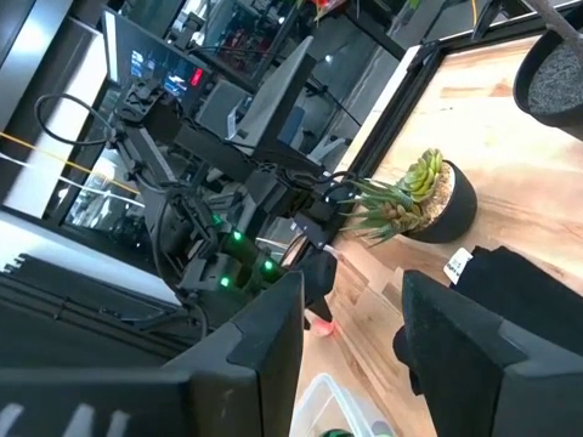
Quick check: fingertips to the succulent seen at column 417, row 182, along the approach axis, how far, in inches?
13.7 in along the approach axis.
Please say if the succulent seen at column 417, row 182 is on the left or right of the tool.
I'm going with right.
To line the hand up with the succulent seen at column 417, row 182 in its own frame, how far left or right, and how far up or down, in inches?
The gripper should go 4.0 in right and 2.6 in down.
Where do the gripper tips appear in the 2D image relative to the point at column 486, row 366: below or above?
The gripper tips appear above the point at column 486, row 366 in the 2D image.
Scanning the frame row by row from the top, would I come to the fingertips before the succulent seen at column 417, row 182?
No.
